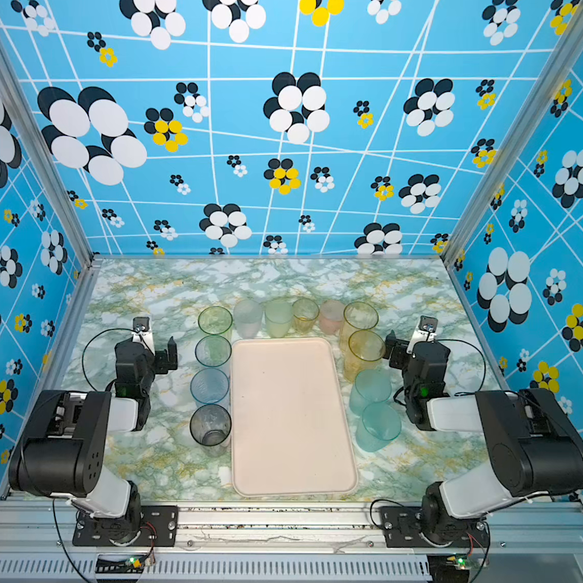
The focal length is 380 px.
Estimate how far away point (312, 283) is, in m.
1.164
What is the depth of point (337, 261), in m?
1.222
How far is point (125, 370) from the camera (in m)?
0.719
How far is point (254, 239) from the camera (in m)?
1.235
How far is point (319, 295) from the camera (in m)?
1.133
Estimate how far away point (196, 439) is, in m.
0.729
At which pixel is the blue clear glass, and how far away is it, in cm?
(211, 385), 86.4 cm
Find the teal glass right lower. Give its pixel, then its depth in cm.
(377, 429), 87.3 cm
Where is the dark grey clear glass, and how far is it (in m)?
(210, 429), 0.864 m
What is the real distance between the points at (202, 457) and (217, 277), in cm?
53.3
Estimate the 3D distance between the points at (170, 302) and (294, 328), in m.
0.371
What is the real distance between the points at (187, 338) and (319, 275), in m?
0.453
